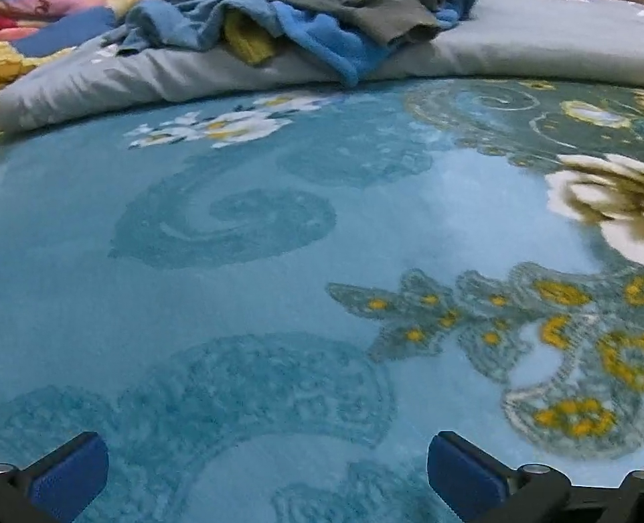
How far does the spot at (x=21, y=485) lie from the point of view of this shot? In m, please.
About 0.078 meters
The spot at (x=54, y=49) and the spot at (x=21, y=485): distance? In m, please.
About 1.025 meters
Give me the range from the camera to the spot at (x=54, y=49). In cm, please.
About 84.8 centimeters
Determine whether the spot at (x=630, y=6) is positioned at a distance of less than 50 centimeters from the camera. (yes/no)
No
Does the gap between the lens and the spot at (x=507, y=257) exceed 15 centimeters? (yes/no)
Yes
